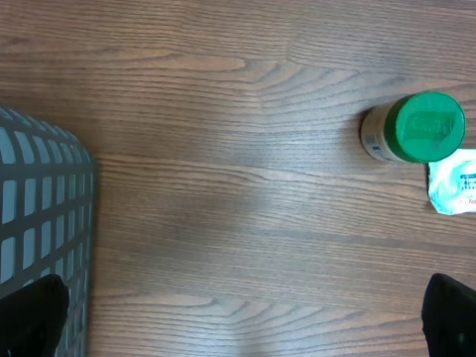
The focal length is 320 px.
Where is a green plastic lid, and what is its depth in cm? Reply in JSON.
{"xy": [425, 123], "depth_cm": 29.3}
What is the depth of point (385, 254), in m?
0.389
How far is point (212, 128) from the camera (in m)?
0.377
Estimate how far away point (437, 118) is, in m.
0.292
